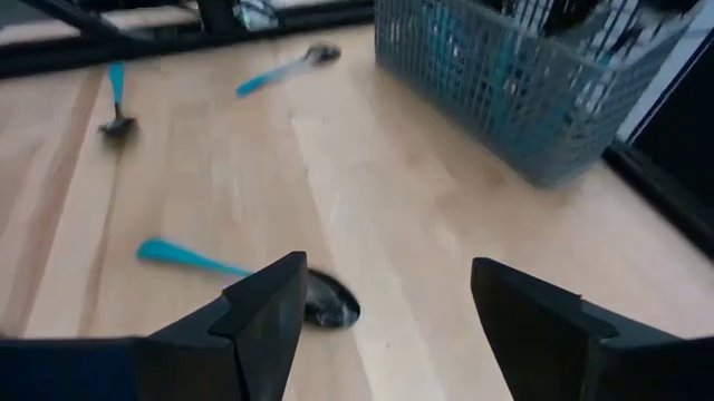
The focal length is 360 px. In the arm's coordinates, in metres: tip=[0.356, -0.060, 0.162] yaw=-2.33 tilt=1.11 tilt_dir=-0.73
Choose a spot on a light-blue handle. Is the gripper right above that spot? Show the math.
Light-blue handle: pixel (157, 250)
Where the gripper would land: below the picture
Offset right in the picture ≈ -0.189 m
Offset up in the picture ≈ 0.114 m
Picture right, in the arm's axes = (cos(yaw), sin(yaw)) = (cos(-2.33), sin(-2.33)) = (-0.688, -0.725)
Picture up, in the arm's axes = (-sin(yaw), cos(yaw)) = (0.725, -0.688)
Move = offset right × picture right + offset up × picture up = -0.189 × (-0.688, -0.725) + 0.114 × (0.725, -0.688) = (0.213, 0.059) m
Target = tip + move = (0.356, -0.060) + (0.213, 0.059) = (0.569, -0.001) m
Length of the move = √(0.213² + 0.059²) = 0.221 m
Lined up (within 0.02 m)? 0.221 ≥ 0.02, so no
